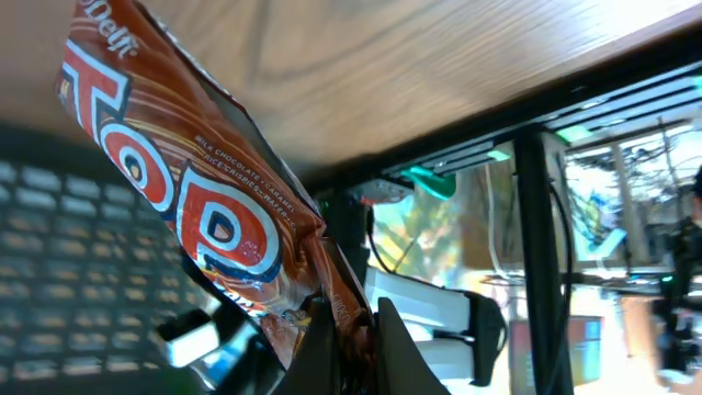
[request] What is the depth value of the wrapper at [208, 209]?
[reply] Roughly 0.088 m.
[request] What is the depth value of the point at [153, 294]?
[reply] Roughly 0.413 m.
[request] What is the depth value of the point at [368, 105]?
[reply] Roughly 0.299 m.
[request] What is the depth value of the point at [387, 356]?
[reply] Roughly 0.063 m.
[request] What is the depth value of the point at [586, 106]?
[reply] Roughly 0.250 m.
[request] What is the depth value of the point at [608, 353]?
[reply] Roughly 2.183 m.
